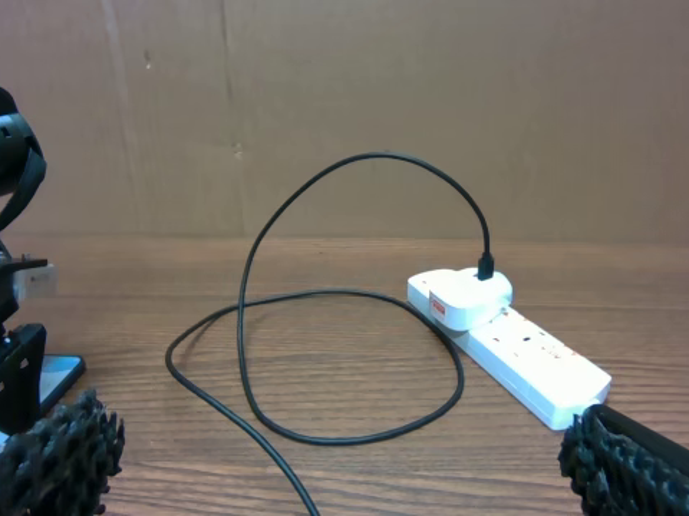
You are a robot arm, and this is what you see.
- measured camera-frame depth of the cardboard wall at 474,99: 55.2cm.
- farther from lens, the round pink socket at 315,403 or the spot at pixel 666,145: Round pink socket not found.
